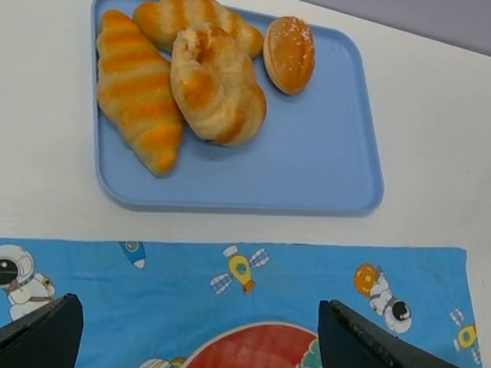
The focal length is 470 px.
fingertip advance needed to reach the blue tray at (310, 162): 30.9 cm
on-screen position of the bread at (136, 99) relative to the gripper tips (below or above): above
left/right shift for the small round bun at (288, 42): right 7.4 cm
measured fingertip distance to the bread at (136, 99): 29.1 cm
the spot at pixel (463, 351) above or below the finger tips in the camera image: below
